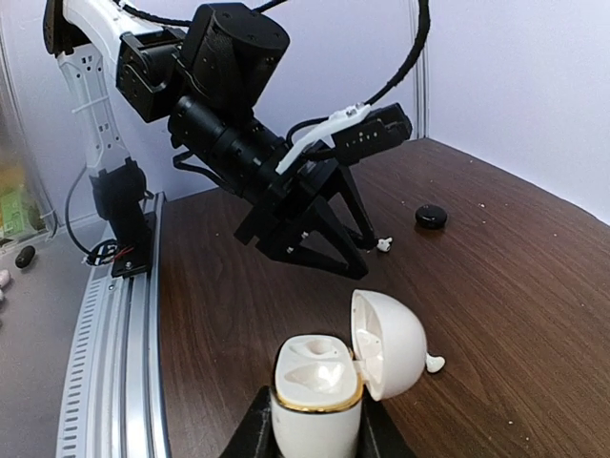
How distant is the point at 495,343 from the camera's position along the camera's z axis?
0.275 meters

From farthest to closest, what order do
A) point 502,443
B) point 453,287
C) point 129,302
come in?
point 129,302
point 453,287
point 502,443

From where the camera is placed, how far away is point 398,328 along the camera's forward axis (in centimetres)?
7.6

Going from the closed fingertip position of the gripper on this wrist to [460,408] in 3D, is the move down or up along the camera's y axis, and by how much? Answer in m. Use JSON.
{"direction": "down", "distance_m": 0.101}

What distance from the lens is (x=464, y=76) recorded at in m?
0.666

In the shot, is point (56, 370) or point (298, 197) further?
point (56, 370)

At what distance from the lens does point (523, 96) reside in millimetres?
527

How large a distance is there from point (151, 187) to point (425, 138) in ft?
2.345

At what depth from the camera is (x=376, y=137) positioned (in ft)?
0.643

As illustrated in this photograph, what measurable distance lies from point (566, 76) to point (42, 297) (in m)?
0.998

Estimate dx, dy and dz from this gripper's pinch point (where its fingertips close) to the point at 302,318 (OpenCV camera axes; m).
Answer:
(-0.009, 0.045, 0.253)

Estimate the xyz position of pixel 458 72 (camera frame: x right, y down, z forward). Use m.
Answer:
(0.368, -0.379, 0.678)

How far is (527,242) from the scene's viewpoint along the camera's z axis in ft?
1.310

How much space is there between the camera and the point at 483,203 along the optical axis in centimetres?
50.4

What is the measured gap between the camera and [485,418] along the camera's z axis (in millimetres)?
212

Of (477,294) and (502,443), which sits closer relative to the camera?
(502,443)

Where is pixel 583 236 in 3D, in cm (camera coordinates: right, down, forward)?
(43.9, 1.4, 38.8)

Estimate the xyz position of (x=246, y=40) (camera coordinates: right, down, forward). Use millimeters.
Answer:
(-39, -114, 173)

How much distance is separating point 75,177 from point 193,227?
350mm

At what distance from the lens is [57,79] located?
490mm

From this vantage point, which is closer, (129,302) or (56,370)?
(56,370)

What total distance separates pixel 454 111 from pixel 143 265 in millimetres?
775

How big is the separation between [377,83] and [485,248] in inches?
21.92

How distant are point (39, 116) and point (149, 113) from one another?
1.808 ft

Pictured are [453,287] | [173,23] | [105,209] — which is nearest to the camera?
[173,23]

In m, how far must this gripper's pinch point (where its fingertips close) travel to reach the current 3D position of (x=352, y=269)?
0.166

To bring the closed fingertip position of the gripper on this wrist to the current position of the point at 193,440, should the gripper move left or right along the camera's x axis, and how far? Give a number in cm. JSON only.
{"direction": "left", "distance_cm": 10.3}
